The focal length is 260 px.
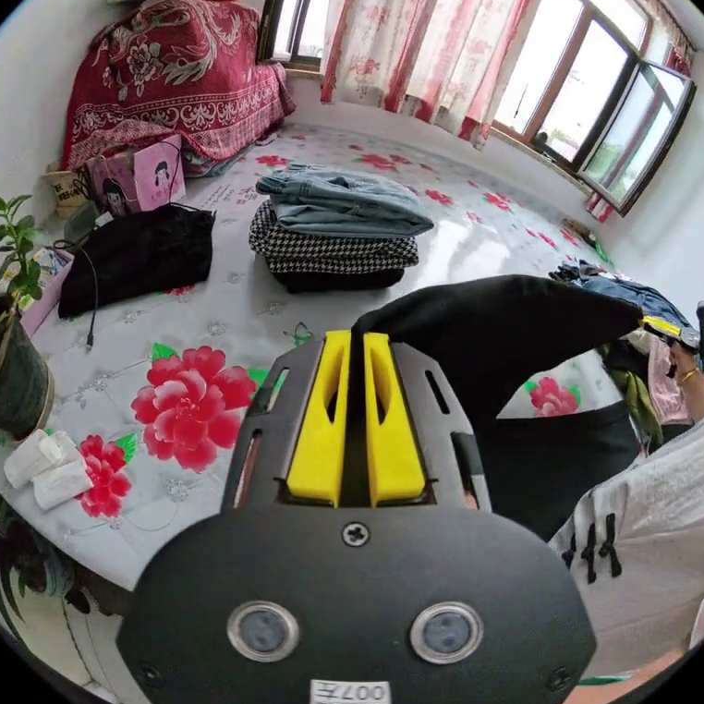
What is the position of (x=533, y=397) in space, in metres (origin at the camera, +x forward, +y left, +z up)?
(0.602, -0.492, -0.133)

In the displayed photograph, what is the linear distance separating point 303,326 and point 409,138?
1.844 meters

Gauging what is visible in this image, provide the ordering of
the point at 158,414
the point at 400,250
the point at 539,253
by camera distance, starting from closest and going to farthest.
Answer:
the point at 158,414 → the point at 400,250 → the point at 539,253

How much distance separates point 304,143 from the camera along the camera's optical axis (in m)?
1.247

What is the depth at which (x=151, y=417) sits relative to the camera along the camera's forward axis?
38.6 centimetres

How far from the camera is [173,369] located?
1.448 feet

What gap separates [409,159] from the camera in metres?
1.467

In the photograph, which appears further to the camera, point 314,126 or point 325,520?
point 314,126

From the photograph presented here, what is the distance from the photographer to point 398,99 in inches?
47.26

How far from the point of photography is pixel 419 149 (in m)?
1.557

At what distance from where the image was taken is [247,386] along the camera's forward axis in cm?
46.4

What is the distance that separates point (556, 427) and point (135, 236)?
1.186m

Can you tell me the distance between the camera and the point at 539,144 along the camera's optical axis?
1.510m

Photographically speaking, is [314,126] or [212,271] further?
[314,126]

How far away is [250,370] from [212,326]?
0.452ft

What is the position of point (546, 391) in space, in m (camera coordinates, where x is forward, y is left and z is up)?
(0.623, -0.559, -0.123)

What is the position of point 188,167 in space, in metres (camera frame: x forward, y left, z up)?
(0.746, 0.656, 0.707)

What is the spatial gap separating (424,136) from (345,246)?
1755 millimetres

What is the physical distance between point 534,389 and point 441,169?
167.5 cm

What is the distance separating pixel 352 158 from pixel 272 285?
1150 millimetres

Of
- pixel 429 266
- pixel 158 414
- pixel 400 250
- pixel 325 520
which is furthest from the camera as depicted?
pixel 429 266

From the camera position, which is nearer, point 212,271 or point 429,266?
point 212,271

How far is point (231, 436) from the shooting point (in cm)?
41.1
